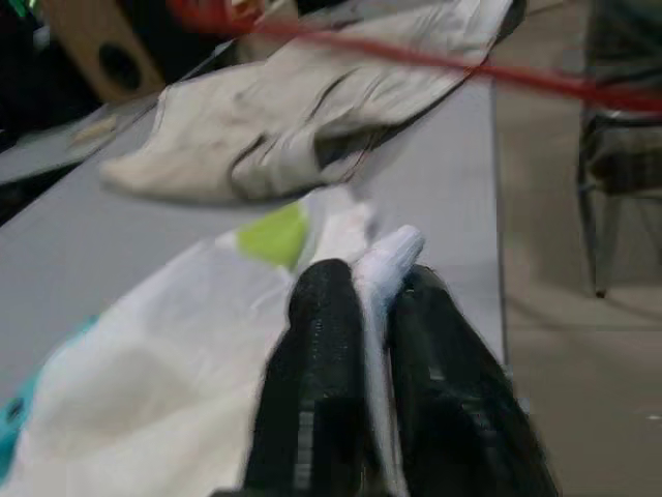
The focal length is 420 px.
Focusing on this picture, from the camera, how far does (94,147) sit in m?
0.800

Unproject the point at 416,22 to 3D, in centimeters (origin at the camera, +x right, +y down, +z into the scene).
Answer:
(9.9, -27.7, 50.8)

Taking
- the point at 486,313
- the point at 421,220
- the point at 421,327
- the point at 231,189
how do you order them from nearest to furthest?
the point at 421,327 < the point at 486,313 < the point at 421,220 < the point at 231,189

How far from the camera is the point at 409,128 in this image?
0.403 m

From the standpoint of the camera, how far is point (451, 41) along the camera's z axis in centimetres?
48.2

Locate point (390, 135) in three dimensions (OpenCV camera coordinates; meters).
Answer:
(0.054, -0.110, 0.408)

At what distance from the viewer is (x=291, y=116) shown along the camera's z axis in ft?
1.538

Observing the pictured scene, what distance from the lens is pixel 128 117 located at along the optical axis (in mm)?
885

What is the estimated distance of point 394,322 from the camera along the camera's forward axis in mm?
75

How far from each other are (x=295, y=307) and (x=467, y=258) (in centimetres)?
19.2

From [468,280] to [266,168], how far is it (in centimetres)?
20.0

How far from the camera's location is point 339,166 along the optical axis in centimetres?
37.2

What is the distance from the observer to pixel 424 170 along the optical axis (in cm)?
33.8

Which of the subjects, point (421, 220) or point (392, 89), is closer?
point (421, 220)

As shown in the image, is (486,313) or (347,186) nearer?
(486,313)

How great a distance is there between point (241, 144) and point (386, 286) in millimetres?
385

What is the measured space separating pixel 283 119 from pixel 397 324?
1.430 ft
